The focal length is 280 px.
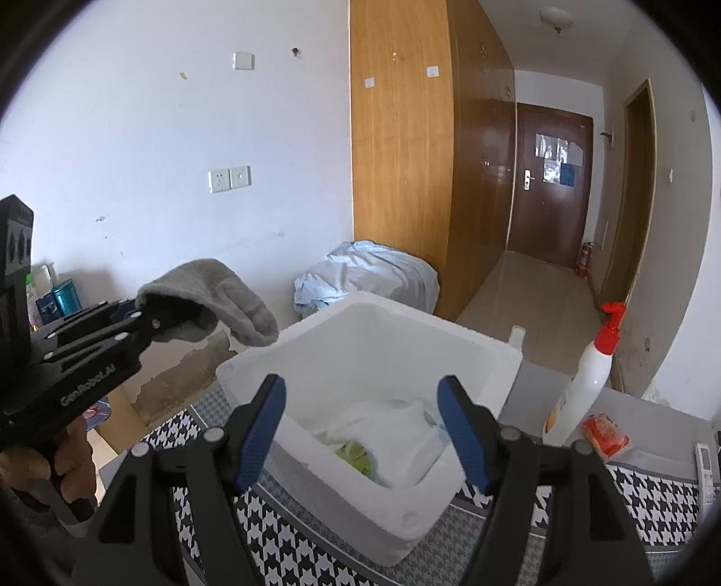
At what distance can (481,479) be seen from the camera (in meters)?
0.062

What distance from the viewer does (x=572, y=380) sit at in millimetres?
234

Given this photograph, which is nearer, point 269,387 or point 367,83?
point 269,387

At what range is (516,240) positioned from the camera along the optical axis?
124.91 inches

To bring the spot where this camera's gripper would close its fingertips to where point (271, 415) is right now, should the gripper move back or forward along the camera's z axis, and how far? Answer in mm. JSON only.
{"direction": "back", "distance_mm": 38}

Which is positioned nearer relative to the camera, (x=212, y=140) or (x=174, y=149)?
(x=174, y=149)

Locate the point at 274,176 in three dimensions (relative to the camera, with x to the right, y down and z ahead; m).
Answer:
(-0.374, -0.566, 1.058)

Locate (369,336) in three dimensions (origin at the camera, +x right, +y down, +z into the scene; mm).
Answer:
(9, 30, 280)

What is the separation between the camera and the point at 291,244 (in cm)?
126.9

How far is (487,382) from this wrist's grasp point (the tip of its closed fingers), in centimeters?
9.7

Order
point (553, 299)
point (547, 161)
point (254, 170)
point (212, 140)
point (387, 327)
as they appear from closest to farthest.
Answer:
point (387, 327), point (212, 140), point (254, 170), point (553, 299), point (547, 161)

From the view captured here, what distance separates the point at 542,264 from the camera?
9.556 feet

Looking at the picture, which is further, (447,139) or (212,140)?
(447,139)

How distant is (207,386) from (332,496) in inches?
47.60

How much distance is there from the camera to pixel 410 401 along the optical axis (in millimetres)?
283

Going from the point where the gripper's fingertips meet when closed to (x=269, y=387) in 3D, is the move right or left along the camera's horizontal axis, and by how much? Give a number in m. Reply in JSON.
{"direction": "left", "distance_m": 0.036}

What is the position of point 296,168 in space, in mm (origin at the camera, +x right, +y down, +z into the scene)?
(-299, -638, 1134)

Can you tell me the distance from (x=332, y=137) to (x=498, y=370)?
4.637 ft

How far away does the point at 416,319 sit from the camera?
9.67 inches

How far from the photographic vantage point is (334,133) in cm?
122.6

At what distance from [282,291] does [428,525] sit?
1.304 meters

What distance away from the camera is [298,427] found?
0.144m

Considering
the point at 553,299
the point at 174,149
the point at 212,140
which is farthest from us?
the point at 553,299

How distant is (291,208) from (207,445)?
126.7 cm

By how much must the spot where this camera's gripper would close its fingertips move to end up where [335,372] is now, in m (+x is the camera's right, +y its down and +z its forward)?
(-0.026, 0.029, 0.141)

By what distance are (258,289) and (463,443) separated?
1227 millimetres

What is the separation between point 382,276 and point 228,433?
1216 mm
